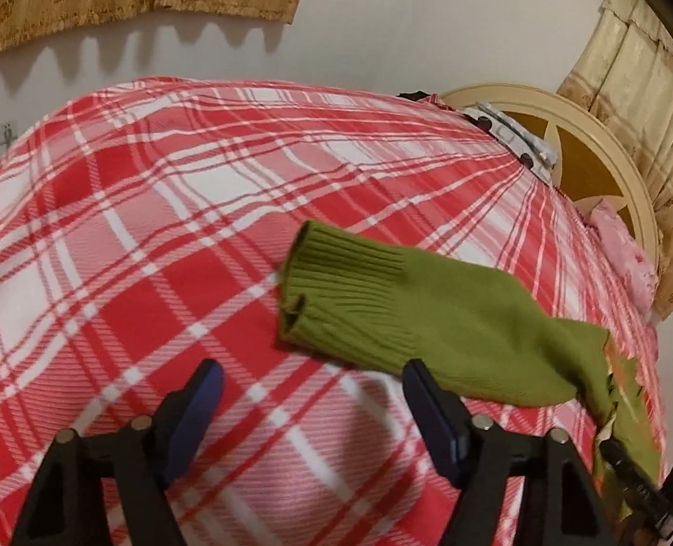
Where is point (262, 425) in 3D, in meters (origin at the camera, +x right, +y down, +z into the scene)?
(-0.028, 0.060, 0.102)

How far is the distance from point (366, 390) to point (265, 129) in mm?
240

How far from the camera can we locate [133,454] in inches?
1.94

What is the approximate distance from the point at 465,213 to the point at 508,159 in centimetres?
85.7

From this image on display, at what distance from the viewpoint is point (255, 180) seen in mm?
193

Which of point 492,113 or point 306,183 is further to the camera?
point 492,113

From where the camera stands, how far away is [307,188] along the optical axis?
210mm

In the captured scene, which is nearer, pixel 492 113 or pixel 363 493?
pixel 363 493

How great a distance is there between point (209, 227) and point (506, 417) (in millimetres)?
215

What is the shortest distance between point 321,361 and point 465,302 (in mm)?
113

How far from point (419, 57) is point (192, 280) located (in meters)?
2.063

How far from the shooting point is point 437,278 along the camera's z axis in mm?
180

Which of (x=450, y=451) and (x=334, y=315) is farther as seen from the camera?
(x=334, y=315)

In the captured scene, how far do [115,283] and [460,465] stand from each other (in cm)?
15.6

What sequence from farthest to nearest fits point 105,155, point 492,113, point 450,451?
point 492,113, point 105,155, point 450,451

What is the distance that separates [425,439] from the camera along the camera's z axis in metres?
0.085

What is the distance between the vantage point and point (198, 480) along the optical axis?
0.078 m

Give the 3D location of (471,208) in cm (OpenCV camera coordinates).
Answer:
(17.5, -8.3, 34.2)

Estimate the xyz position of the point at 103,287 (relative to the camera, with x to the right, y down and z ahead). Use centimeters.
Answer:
(-11.1, 0.6, 10.7)

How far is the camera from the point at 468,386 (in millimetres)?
142

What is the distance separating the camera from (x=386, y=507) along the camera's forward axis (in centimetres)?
9.3

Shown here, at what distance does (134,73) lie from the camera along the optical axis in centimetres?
68.7

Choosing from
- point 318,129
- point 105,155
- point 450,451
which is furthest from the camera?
point 318,129
